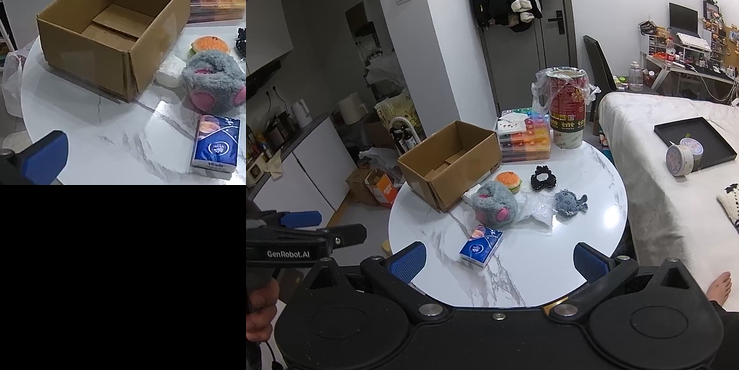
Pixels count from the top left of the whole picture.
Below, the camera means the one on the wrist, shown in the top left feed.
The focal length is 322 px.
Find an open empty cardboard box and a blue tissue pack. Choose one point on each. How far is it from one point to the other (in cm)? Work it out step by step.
Open empty cardboard box: at (112, 23), depth: about 56.1 cm
Blue tissue pack: at (215, 145), depth: about 37.7 cm
Offset in the image plane: about 22.8 cm
Depth offset = 56.1 - 37.7 = 18.4 cm
Total distance = sqrt(offset in the image plane^2 + depth offset^2) = sqrt(22.8^2 + 18.4^2) = 29.3 cm
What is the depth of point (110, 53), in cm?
38.8
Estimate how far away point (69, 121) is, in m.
0.419
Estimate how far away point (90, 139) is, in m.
0.400
